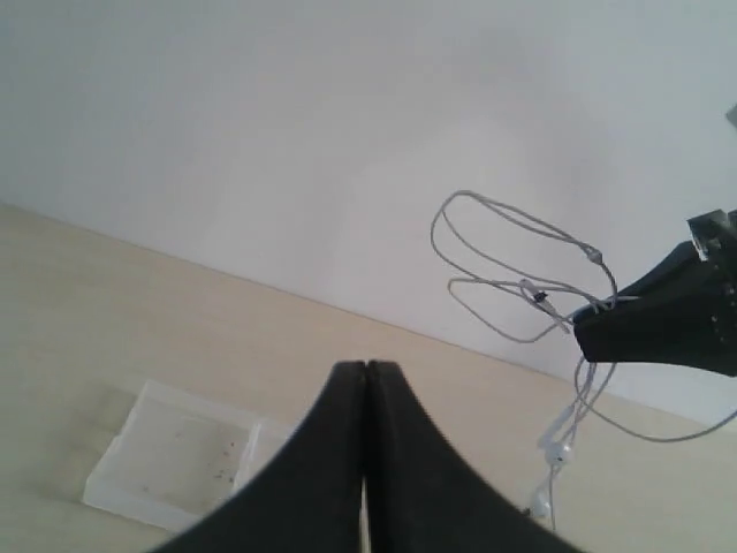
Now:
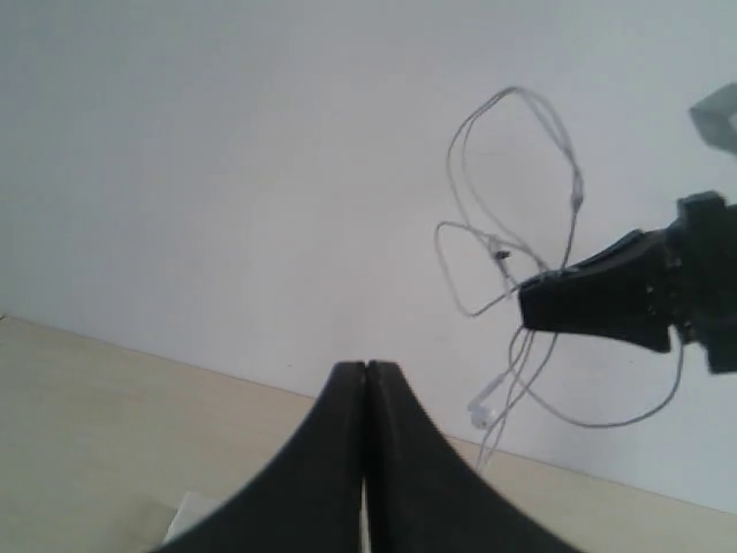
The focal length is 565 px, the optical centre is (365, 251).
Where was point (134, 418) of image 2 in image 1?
[91, 305]
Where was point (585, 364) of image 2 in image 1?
[556, 269]
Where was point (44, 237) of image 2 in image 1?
out of view
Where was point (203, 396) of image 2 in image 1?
[165, 286]
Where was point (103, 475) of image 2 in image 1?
[58, 361]
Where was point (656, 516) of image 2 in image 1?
[607, 413]
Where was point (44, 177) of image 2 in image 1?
out of view
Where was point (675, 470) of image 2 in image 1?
[629, 371]
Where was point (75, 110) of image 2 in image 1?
out of view
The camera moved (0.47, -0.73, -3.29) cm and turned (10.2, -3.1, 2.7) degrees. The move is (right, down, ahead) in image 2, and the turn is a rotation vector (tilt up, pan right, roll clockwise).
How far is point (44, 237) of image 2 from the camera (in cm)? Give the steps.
In image 1: out of view, so can't triangulate
Depth by eye ≈ 67.4 cm
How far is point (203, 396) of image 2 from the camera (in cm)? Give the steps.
In image 1: (165, 286)
Lens distortion: small
Without the rotation = (165, 286) rotated by (-10.2, 3.1, -2.7) degrees = (198, 397)
Parallax in x = 198 - 203 = -5 px, too small to triangulate
Depth by eye ≈ 67.3 cm
